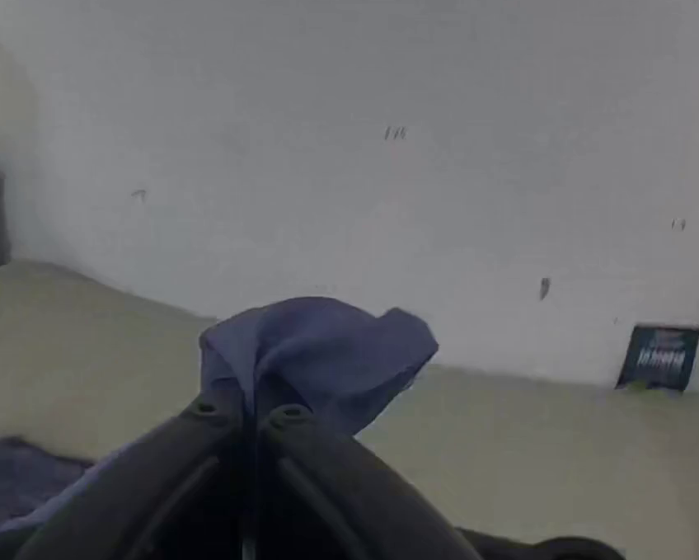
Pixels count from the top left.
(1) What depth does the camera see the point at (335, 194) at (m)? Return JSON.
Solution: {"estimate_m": 0.967}
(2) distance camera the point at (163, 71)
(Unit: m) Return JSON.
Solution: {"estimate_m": 0.969}
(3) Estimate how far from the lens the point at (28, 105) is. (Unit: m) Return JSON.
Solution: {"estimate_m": 1.109}
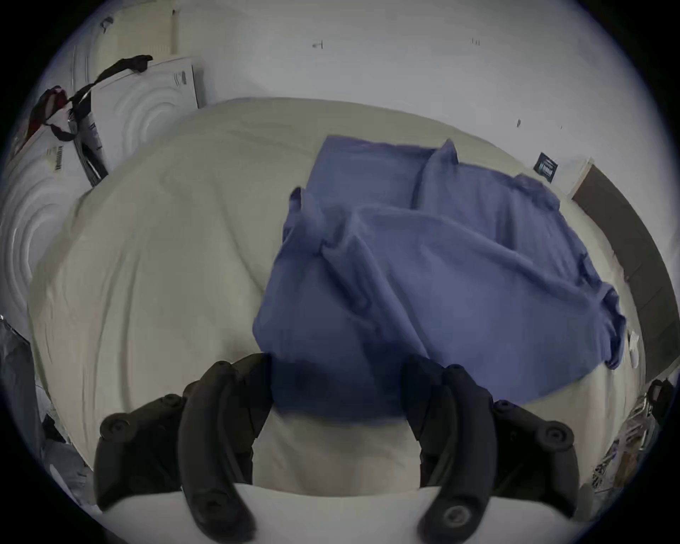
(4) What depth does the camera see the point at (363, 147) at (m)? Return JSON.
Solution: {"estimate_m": 0.245}
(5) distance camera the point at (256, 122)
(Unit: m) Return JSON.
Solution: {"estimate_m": 0.331}
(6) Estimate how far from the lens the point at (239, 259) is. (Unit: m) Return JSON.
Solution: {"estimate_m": 0.133}
